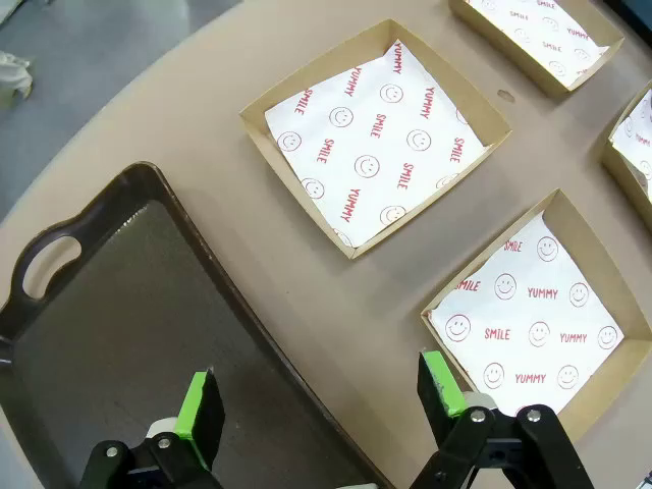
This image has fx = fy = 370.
Roughly how far is the brown tray at x=123, y=306 from the surface at x=339, y=431 in the actual scene? Answer: Straight line: 186mm.
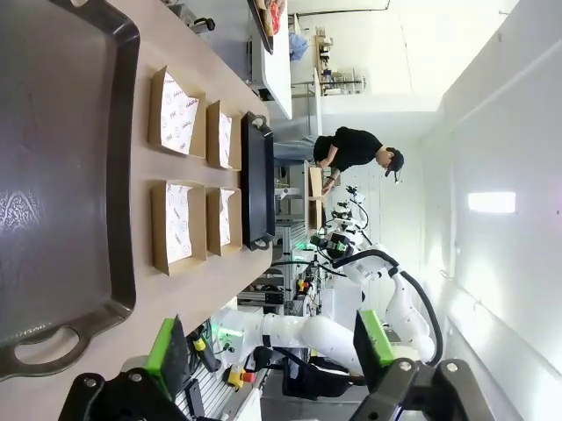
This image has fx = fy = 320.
Roughly how far is the surface at x=246, y=218 from the surface at x=491, y=84 in the actual scene? Answer: Straight line: 3582mm.
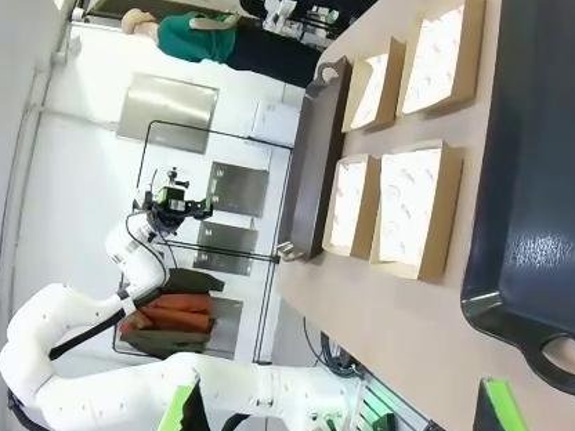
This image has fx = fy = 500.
Roughly how far is the surface at x=248, y=68 from the surface at x=6, y=55 in the actual scene? Answer: Straight line: 1659mm.
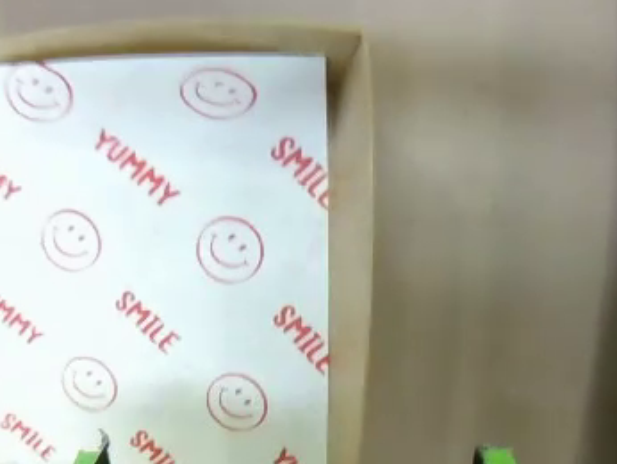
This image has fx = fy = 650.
Roughly how far is the empty lined box at x=102, y=254 from the surface at x=18, y=284 in the actual scene? Answer: Straight line: 27mm.
